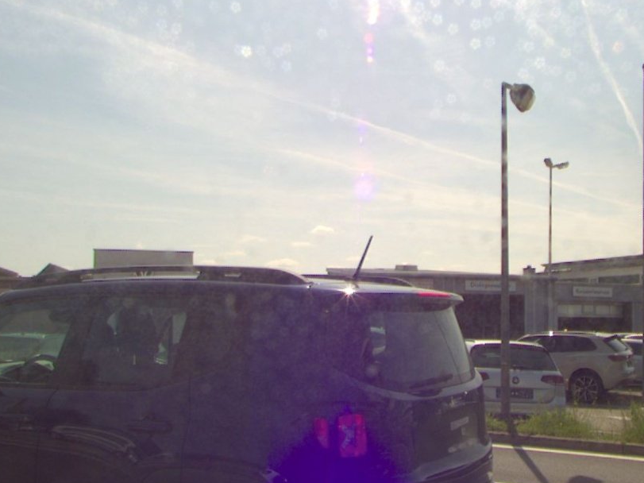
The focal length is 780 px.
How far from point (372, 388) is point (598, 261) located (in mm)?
65401

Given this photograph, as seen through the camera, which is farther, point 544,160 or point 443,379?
point 544,160

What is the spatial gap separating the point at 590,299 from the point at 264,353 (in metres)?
39.9

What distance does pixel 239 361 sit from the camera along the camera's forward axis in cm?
319

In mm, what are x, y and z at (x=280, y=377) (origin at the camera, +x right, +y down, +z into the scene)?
(-165, 524, 3089)

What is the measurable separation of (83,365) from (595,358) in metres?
17.8

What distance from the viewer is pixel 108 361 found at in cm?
403

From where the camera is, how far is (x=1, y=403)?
12.7ft

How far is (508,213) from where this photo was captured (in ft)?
31.0

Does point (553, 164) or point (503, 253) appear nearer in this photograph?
point (503, 253)

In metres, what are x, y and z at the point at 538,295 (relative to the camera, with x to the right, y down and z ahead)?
(11.06, 2.69, 39.36)

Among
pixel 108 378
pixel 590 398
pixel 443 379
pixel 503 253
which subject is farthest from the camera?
pixel 590 398

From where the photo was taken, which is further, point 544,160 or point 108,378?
point 544,160

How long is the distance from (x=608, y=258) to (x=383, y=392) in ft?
210

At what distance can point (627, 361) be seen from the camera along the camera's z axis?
19.4m

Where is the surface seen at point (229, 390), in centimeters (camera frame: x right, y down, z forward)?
(-37, 58, 314)

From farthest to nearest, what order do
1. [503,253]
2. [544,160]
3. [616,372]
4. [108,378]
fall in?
[544,160] > [616,372] > [503,253] > [108,378]

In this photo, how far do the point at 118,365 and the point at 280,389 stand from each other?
84cm

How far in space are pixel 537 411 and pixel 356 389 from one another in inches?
333

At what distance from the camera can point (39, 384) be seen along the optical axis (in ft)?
12.7

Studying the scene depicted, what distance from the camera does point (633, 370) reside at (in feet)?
64.1

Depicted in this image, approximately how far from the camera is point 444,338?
3.70 meters

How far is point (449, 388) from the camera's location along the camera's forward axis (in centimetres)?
342
